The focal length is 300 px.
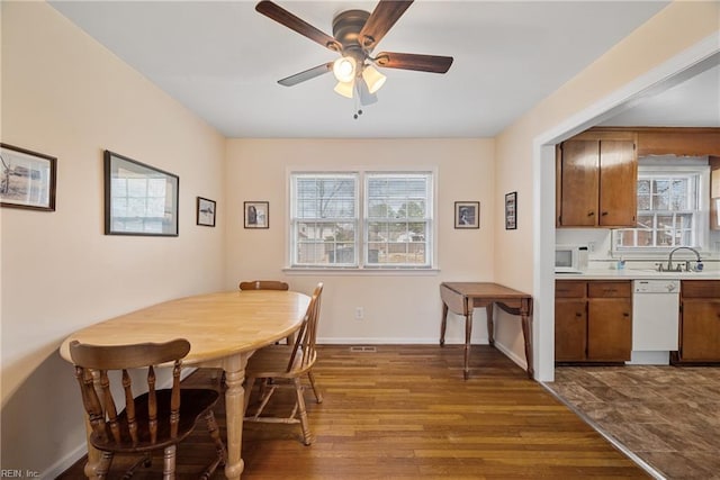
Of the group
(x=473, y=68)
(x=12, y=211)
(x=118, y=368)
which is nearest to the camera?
(x=118, y=368)

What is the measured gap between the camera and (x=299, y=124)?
3068mm

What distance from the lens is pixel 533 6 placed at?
150cm

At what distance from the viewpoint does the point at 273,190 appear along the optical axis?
3.54 m

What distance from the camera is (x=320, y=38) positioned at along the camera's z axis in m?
1.45

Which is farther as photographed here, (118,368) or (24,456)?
(24,456)

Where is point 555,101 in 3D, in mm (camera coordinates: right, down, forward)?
(1557, -1104, 2414)

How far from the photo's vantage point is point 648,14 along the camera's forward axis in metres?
1.56

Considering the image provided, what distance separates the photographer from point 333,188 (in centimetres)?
358

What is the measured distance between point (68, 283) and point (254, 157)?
228 centimetres

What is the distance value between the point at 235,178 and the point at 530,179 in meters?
3.10

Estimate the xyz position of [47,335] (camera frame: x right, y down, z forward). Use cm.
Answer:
(-155, 47, 150)

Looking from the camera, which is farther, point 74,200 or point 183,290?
point 183,290

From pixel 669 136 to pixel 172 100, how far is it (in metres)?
4.70

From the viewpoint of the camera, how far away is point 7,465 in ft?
4.42

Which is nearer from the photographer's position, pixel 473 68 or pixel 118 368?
pixel 118 368

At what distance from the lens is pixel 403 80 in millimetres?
2215

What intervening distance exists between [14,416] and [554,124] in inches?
146

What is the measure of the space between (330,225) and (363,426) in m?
2.16

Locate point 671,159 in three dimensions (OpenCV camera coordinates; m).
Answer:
(3.48, -0.91, 3.39)

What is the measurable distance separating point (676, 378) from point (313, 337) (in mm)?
3194

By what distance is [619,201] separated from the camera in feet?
9.81

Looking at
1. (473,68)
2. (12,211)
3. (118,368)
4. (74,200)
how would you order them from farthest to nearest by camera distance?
(473,68)
(74,200)
(12,211)
(118,368)
